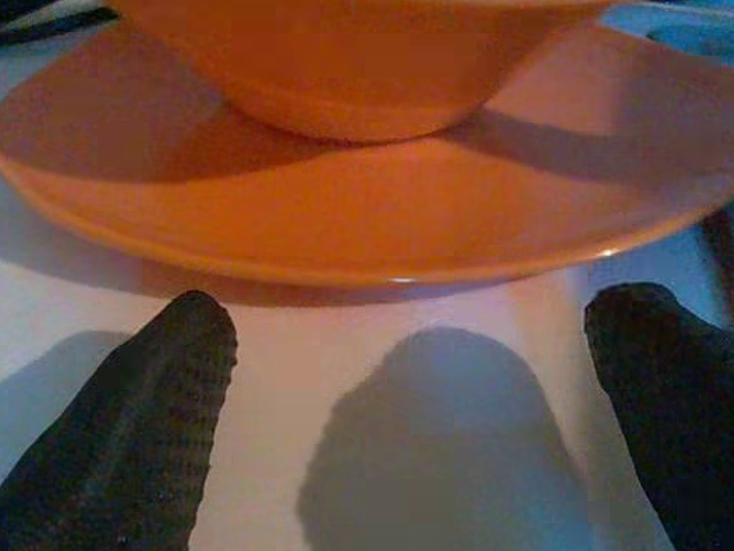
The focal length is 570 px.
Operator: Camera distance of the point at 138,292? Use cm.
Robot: 11.7 centimetres
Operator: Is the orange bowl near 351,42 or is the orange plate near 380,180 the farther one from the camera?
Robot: The orange plate
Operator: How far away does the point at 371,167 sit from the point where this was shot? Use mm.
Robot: 150 millimetres
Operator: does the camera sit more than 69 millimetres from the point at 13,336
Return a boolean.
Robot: True
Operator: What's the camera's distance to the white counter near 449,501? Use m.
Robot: 0.092 metres
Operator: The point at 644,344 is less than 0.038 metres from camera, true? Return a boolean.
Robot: False
